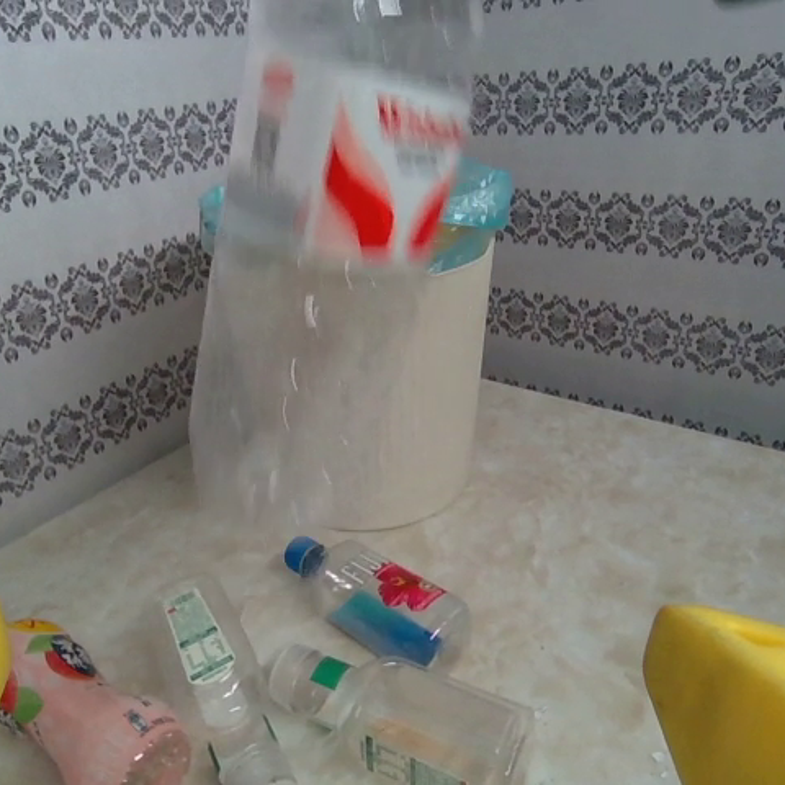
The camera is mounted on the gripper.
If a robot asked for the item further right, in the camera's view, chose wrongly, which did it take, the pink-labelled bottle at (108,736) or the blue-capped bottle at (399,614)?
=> the pink-labelled bottle
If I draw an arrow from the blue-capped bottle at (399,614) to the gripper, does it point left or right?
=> left
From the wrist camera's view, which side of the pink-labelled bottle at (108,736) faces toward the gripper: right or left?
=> right
